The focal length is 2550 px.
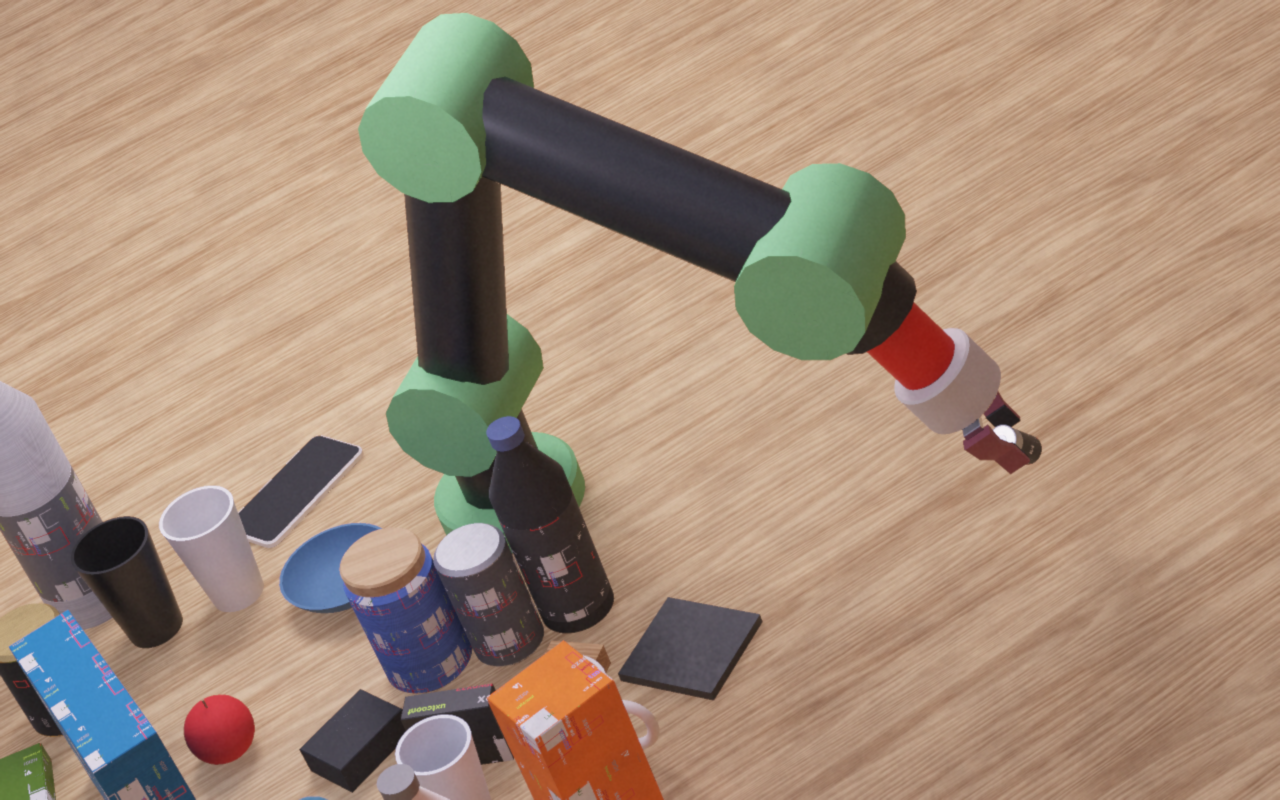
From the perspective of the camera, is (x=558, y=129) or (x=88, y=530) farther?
(x=88, y=530)

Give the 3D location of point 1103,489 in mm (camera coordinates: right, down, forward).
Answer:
(406, 78, 2235)

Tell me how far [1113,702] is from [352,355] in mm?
1003

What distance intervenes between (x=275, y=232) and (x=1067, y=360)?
101.1 centimetres

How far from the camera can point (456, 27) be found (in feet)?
6.93

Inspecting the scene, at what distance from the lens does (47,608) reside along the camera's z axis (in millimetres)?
2351

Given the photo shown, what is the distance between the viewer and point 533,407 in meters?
2.56

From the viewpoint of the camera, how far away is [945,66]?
2817mm

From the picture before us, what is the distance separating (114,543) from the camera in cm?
243.4

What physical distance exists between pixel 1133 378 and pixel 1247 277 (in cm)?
16.5

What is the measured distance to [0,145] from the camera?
3305 mm

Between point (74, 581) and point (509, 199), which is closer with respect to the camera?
point (74, 581)

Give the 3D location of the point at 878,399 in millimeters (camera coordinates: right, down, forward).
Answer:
(226, 0, 2415)

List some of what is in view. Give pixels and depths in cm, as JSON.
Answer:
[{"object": "box", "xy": [354, 740], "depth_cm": 221.7}]

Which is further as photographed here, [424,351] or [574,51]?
[574,51]

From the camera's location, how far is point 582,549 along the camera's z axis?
2.25 m

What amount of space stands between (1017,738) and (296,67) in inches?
61.61

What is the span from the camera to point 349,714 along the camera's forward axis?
2.24m
